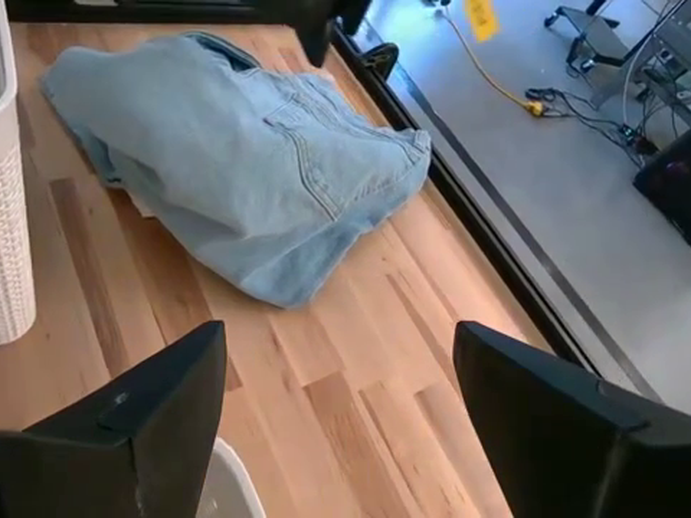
Q1. Say whether the pale blue-grey garment seen at (235,143) is less than 60 centimeters from the pincer tips.
Options: Yes | No
A1. Yes

